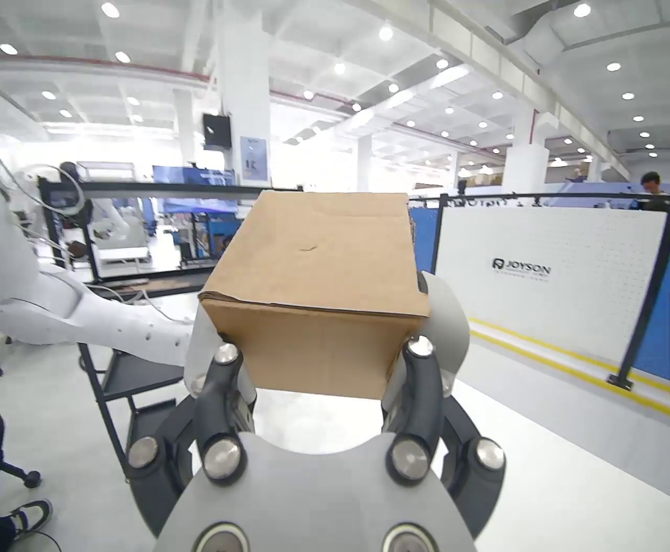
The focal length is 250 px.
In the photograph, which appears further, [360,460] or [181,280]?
[181,280]

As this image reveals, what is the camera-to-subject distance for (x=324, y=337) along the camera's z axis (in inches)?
3.58

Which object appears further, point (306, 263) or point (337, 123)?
point (337, 123)

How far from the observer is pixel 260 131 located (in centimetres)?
277.5

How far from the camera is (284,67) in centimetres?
383.1

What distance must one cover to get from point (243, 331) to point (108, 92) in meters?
5.746

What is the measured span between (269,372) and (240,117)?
3252mm

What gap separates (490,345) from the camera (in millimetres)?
1970

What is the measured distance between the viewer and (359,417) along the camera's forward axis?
1.619ft

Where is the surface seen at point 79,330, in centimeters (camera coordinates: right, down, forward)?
(-36.9, 7.4, 37.8)

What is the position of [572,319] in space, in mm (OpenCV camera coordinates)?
(1735, 264, 1661)

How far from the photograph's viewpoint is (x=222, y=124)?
2.480 meters

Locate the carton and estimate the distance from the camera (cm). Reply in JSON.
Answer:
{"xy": [314, 291], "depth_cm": 8.7}

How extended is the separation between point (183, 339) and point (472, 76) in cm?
544.4

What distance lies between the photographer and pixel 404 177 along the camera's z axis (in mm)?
6396

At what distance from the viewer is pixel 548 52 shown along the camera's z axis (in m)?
3.264

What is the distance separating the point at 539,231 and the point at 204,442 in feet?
7.411

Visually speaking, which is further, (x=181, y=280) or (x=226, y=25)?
(x=226, y=25)
